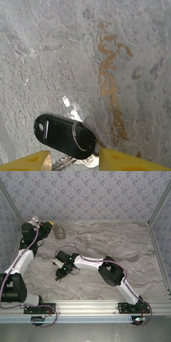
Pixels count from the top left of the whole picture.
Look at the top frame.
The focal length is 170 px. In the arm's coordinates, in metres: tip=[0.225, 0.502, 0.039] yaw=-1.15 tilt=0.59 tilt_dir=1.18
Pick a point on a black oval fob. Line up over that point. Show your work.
Black oval fob: pixel (57, 133)
Going straight down, the gripper lands at: (84, 148)
Offset right in the picture: about -0.020 m
Offset up in the picture: about 0.007 m
Picture right, in the arm's axes = (cos(yaw), sin(yaw)) = (cos(-1.15), sin(-1.15)) = (0.408, -0.913)
Picture up, in the arm's axes = (-sin(yaw), cos(yaw)) = (0.913, 0.408)
Move = offset right * picture right + offset up * picture up = -0.020 * (0.408, -0.913) + 0.007 * (0.913, 0.408) = (-0.002, 0.021) m
New position = tip + move = (0.225, 0.502) + (-0.002, 0.021) = (0.223, 0.523) m
Distance to move = sqrt((-0.002)^2 + 0.021^2) = 0.021 m
Lined up to begin with (within 0.02 m)? 0.021 >= 0.02, so no
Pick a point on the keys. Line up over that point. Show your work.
Keys: pixel (63, 164)
Going straight down, the gripper lands at: (84, 148)
Offset right in the picture: about -0.019 m
Offset up in the picture: about -0.017 m
Picture right, in the arm's axes = (cos(yaw), sin(yaw)) = (cos(-1.15), sin(-1.15)) = (0.408, -0.913)
Picture up, in the arm's axes = (-sin(yaw), cos(yaw)) = (0.913, 0.408)
Move = offset right * picture right + offset up * picture up = -0.019 * (0.408, -0.913) + (-0.017) * (0.913, 0.408) = (-0.023, 0.010) m
New position = tip + move = (0.225, 0.502) + (-0.023, 0.010) = (0.202, 0.512) m
Distance to move = sqrt((-0.023)^2 + 0.010^2) = 0.025 m
Lined up to begin with (within 0.02 m)? 0.025 >= 0.02, so no
